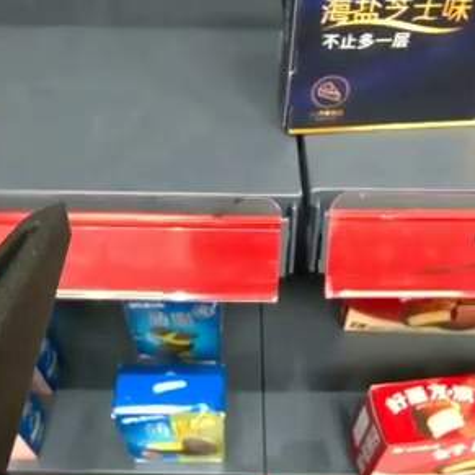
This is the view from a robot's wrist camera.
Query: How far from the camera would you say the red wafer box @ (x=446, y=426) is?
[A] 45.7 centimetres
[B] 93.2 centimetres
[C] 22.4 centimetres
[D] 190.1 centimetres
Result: A
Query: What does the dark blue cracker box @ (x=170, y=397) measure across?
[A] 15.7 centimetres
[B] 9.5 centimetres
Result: B
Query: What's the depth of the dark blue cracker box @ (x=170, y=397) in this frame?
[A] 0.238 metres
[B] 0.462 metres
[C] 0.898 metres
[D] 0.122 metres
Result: B
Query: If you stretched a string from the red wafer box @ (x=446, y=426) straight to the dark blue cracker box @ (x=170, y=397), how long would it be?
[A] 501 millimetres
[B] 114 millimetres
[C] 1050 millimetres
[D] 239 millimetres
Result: D
